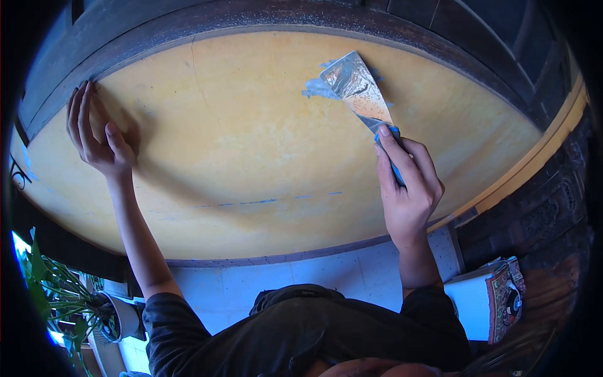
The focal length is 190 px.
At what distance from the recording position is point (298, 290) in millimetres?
446

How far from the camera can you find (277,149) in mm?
287

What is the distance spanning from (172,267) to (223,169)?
1715 mm

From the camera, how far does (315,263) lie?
58.48 inches

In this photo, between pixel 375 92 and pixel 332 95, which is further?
pixel 332 95

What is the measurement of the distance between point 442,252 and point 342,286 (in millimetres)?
1113

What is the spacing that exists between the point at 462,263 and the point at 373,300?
1.092 meters

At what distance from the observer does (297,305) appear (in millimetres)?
360

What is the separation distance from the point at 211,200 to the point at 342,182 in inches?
11.65

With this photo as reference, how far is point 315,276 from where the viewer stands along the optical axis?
4.765ft

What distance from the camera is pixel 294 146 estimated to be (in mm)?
288

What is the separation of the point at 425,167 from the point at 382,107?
82mm

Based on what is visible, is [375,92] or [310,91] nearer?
[375,92]

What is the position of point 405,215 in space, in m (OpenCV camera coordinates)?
(0.116, 0.039, 0.199)

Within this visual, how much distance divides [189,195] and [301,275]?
132.8cm

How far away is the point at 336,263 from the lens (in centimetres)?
150.7

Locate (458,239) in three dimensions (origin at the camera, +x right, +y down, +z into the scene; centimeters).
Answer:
(169.3, 64.0, 156.3)

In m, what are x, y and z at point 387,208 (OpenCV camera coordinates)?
(0.103, 0.033, 0.226)

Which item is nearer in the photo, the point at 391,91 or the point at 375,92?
the point at 375,92

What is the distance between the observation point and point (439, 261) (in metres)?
1.459

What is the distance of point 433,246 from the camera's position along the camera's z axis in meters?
1.564
